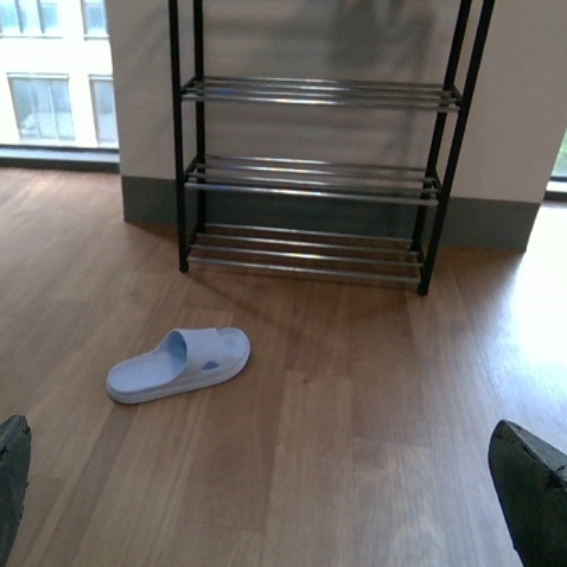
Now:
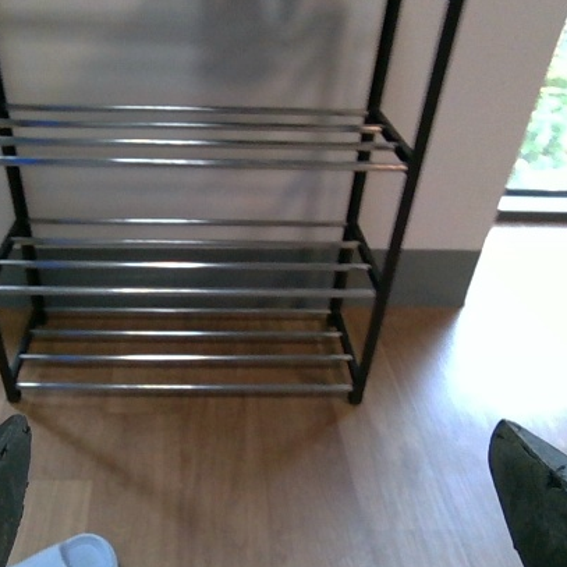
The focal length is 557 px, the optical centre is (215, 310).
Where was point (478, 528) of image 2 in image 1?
out of view
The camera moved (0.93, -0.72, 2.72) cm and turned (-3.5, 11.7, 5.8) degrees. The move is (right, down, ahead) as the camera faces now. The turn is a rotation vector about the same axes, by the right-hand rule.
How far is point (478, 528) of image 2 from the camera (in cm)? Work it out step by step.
Match in image 1: out of view, so can't triangulate
Depth ≈ 64.0 cm
